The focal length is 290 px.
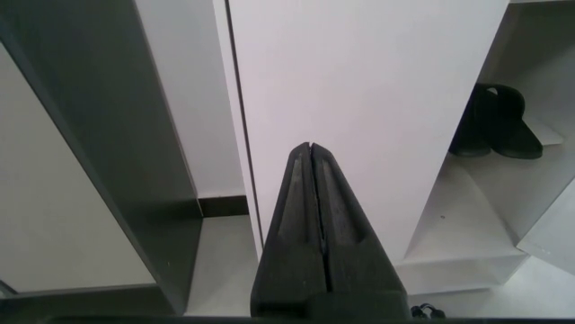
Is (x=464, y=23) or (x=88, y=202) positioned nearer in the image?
(x=464, y=23)

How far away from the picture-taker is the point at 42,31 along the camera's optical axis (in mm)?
214

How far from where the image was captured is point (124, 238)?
0.326m

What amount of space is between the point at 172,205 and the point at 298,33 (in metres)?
0.343

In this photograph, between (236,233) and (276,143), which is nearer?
(276,143)

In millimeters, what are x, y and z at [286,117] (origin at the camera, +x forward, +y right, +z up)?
(241, 0, 40)

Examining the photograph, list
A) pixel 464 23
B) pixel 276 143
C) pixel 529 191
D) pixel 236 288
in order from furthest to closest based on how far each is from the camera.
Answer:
pixel 236 288, pixel 529 191, pixel 276 143, pixel 464 23

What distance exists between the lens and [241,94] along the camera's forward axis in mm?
225

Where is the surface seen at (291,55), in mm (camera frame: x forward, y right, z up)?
(208, 4, 78)

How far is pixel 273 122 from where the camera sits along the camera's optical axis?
243mm

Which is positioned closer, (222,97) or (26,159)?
(26,159)

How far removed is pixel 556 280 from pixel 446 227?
9.10 inches

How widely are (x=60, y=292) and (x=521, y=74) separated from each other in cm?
67.6

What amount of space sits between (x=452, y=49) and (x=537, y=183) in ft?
0.907

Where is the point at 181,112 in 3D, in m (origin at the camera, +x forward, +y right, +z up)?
(0.459, -0.163, 0.083)

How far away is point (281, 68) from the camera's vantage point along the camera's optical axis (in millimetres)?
214

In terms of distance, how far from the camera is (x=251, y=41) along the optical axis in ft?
0.656

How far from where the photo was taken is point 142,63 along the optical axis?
1.225 ft

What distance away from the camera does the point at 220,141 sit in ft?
1.634

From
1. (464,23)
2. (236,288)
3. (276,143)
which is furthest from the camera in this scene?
(236,288)

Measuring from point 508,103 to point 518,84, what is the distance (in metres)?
0.068

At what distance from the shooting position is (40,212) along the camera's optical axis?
29.0 centimetres
